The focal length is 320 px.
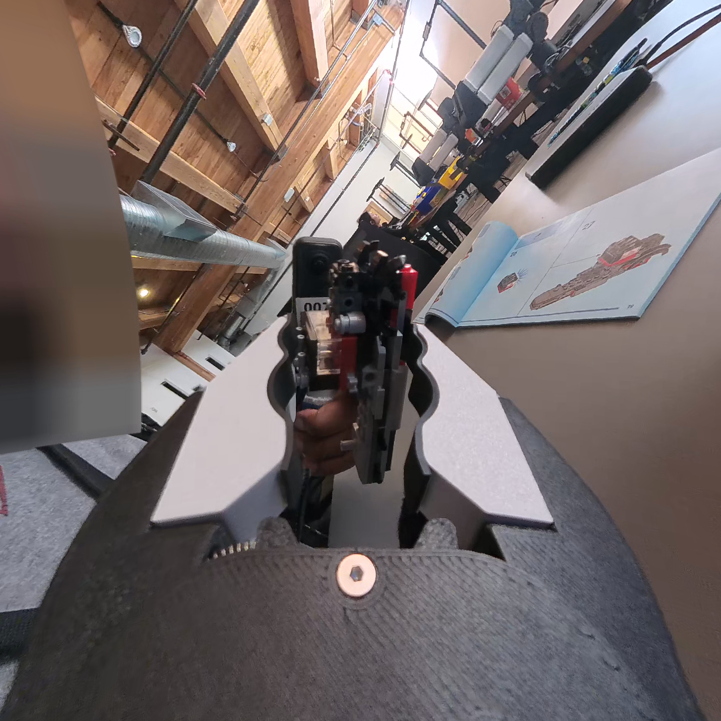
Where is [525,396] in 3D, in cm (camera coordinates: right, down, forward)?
(10.1, 2.2, 19.9)

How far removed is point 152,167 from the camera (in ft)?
9.10

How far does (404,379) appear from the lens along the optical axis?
0.458ft

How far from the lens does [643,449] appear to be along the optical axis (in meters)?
0.13

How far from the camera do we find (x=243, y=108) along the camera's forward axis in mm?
4106

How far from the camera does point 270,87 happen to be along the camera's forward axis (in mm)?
4440

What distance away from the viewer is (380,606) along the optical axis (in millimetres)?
48

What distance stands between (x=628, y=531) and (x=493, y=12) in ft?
19.11

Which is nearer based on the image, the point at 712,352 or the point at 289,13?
the point at 712,352

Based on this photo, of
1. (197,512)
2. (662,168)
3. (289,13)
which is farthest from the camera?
(289,13)

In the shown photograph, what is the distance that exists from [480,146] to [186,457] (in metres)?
1.83

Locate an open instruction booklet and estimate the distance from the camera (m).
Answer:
[576,274], 0.231 m

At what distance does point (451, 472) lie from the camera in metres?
0.07

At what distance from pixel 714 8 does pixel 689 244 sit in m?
0.35

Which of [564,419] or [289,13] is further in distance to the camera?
[289,13]

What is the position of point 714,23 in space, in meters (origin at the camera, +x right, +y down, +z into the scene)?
(0.329, -0.314, 0.296)

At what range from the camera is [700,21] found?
0.32m

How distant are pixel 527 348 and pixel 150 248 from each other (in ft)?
11.18
